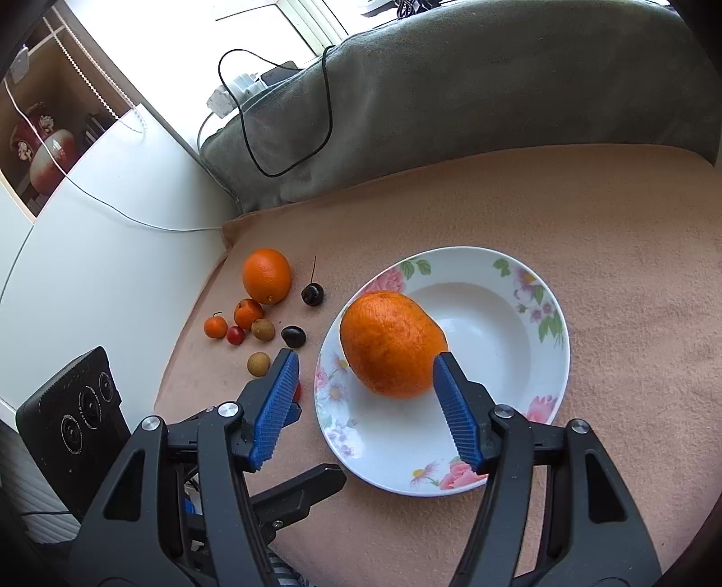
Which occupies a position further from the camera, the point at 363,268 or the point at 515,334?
the point at 363,268

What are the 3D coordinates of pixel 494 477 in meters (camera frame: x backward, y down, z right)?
(-0.051, 0.047, 0.032)

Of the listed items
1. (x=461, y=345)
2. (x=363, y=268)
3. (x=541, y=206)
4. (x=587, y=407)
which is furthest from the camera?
(x=363, y=268)

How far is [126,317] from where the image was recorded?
36.0 cm

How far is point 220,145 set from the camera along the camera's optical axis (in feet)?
1.319

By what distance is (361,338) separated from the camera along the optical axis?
15.1 centimetres

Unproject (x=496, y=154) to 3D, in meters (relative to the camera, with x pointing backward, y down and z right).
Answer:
(-0.268, -0.150, 0.152)

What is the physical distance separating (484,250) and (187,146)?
22.42 inches

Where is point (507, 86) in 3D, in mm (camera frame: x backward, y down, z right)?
(-191, -194, 140)

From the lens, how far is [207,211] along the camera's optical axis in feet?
1.628

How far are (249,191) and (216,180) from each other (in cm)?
8.3

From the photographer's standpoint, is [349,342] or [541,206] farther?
[541,206]

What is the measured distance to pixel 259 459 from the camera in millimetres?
64

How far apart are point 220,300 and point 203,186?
24.8 centimetres

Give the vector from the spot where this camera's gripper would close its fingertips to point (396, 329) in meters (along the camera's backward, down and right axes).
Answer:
(-0.017, -0.013, 0.017)

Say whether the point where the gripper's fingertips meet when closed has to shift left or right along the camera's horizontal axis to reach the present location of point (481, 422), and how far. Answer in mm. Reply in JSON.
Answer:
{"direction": "right", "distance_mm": 34}

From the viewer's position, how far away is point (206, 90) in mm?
432

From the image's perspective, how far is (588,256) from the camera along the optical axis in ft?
0.552

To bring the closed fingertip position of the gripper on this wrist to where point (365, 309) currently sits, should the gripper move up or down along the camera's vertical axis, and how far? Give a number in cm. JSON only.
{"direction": "up", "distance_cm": 2.4}

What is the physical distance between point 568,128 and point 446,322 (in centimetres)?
25.1

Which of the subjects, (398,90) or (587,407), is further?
(398,90)

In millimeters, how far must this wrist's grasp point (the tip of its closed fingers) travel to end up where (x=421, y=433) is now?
82

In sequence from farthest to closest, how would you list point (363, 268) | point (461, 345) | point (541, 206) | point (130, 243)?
point (130, 243) → point (363, 268) → point (541, 206) → point (461, 345)

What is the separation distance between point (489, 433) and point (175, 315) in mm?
550

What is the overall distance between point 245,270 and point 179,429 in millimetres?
288

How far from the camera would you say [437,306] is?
0.217m

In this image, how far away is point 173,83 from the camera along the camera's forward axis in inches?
14.25
